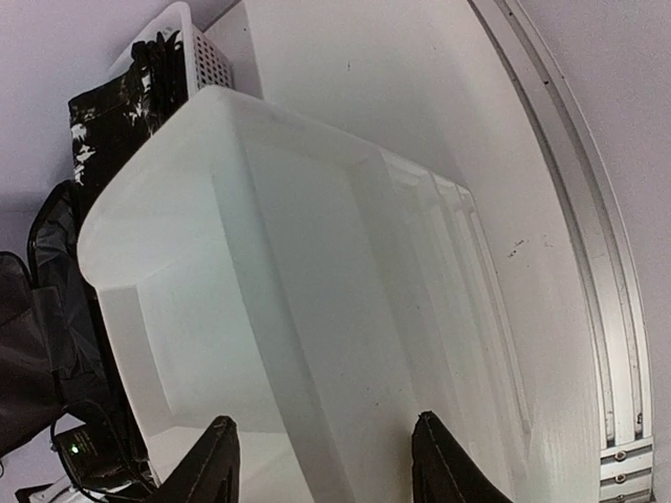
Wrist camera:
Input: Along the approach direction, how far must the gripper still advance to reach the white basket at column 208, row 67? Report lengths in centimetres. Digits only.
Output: 34.3
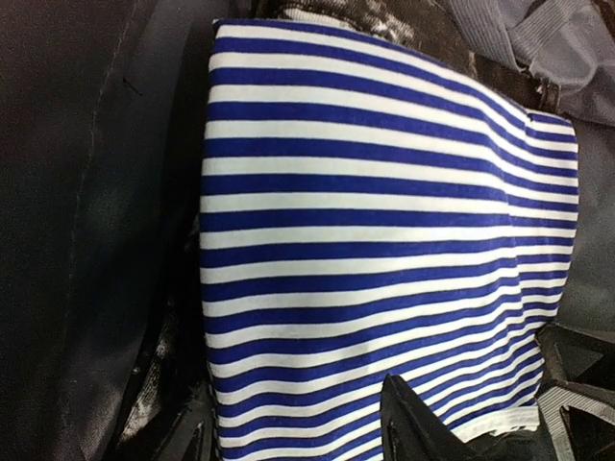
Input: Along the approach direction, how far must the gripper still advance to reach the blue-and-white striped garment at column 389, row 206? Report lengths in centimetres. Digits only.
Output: 2.7
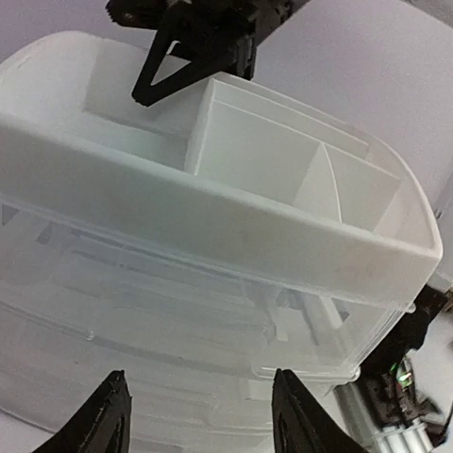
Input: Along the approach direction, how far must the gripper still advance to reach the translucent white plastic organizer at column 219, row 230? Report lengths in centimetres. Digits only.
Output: 3.9
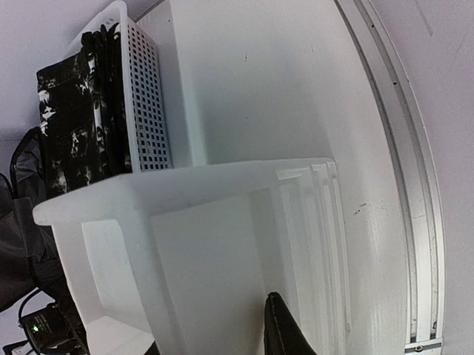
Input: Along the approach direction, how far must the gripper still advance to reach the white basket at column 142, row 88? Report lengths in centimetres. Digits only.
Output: 28.9
